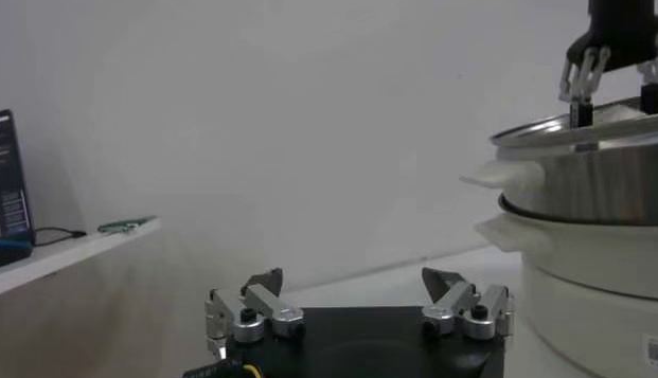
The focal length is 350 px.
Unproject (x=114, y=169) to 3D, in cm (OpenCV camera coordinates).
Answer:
(-42.6, -3.8, 69.6)

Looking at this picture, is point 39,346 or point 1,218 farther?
point 39,346

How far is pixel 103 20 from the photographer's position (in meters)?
0.661

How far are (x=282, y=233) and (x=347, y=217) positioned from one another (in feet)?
0.431

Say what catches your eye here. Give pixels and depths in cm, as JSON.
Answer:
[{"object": "steamer wall", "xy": [597, 184], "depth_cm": 24.9}]

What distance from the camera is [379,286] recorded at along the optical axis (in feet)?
1.986

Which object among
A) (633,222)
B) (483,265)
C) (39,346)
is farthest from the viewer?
(39,346)

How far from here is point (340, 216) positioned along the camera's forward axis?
67.6 centimetres

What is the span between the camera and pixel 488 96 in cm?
62.5

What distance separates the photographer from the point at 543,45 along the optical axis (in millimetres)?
606

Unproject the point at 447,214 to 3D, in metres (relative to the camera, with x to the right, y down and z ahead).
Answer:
(0.227, 0.049, 0.660)

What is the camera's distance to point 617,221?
245 mm

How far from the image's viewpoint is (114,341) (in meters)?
0.743

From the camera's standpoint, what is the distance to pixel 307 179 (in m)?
0.671

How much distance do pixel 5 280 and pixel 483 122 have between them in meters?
0.706

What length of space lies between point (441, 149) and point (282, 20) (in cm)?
37.5

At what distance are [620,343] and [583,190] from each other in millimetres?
123

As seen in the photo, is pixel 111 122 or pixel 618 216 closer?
pixel 618 216
